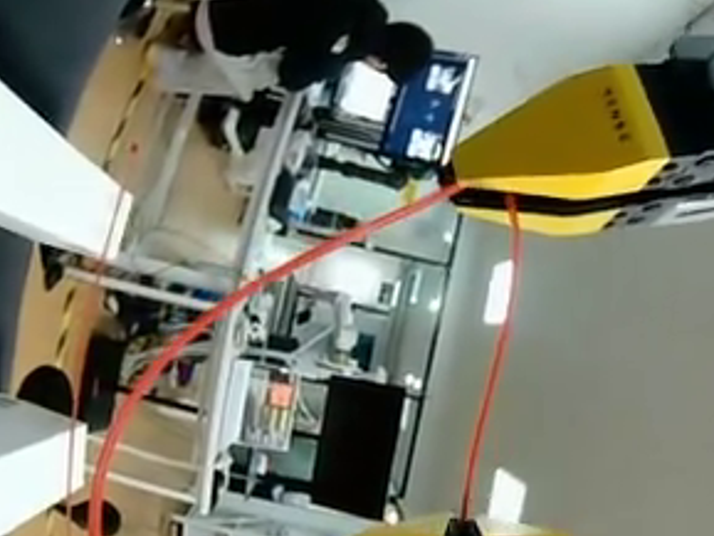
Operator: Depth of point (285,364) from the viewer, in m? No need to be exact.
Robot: I'd estimate 3.0 m.
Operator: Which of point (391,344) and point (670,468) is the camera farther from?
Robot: Point (391,344) is the farther one.
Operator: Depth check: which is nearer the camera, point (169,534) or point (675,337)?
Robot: Point (675,337).
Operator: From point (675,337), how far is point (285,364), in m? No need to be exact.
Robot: It's about 2.1 m.
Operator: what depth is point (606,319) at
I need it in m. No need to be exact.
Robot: About 2.8 m.
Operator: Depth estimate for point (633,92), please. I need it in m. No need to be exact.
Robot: That's 0.1 m.
